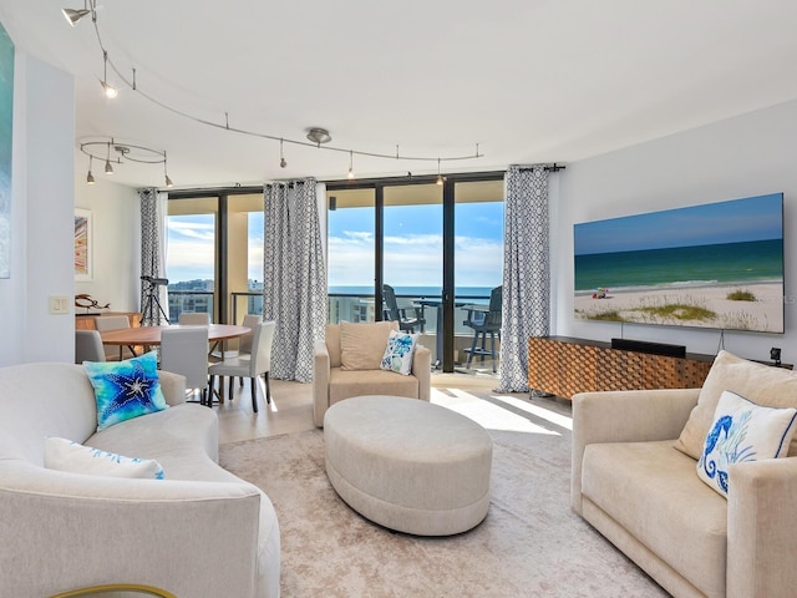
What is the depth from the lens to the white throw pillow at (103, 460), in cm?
121.3
